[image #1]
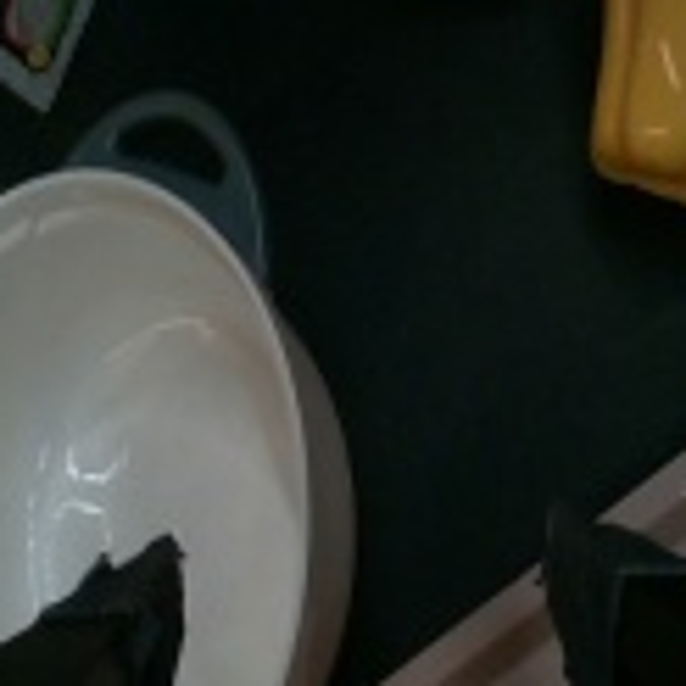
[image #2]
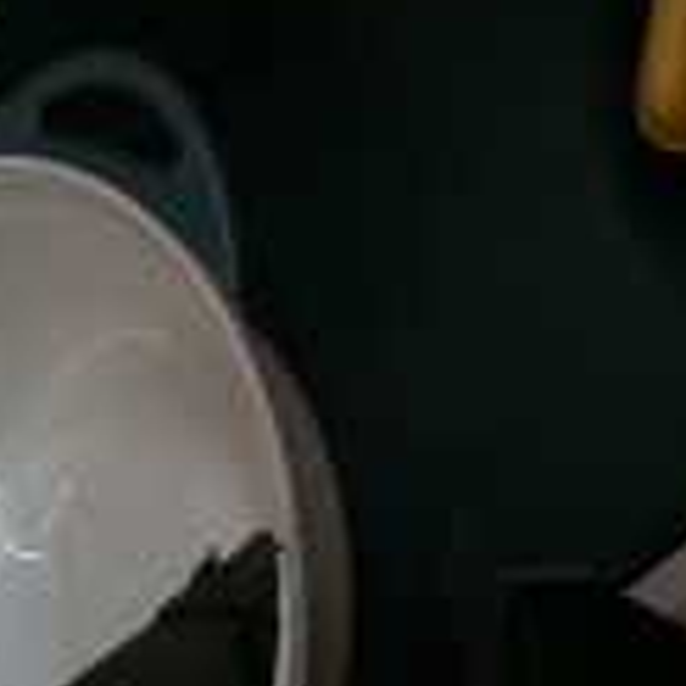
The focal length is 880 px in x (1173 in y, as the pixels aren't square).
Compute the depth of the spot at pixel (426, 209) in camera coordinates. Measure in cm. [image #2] Looks like 18.6 centimeters.
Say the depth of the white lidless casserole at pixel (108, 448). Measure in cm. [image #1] The white lidless casserole at pixel (108, 448) sits about 23.1 centimeters away.
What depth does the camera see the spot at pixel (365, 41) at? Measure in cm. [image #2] Somewhere near 19.4 centimeters.
